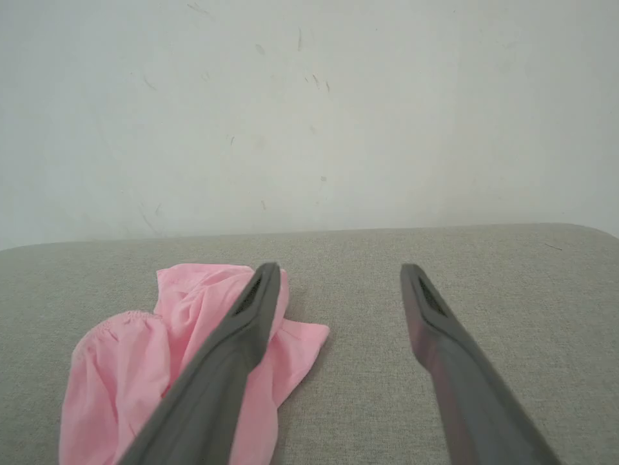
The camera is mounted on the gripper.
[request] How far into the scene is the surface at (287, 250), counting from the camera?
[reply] 44.7 centimetres
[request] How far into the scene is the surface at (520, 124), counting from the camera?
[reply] 47.3 centimetres
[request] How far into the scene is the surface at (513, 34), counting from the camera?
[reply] 41.5 centimetres
